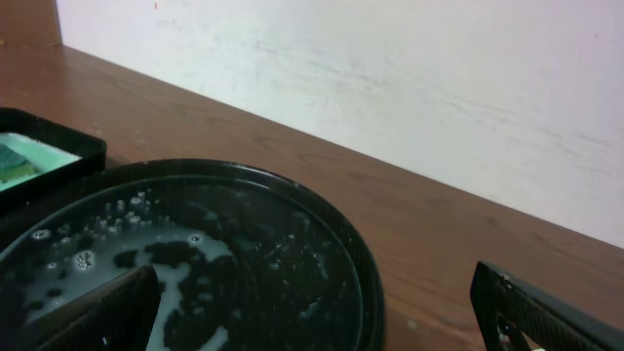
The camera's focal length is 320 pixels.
Input: Does the sponge lie closer than 0.2 metres to the tips of the claw? Return a boolean.
Output: False
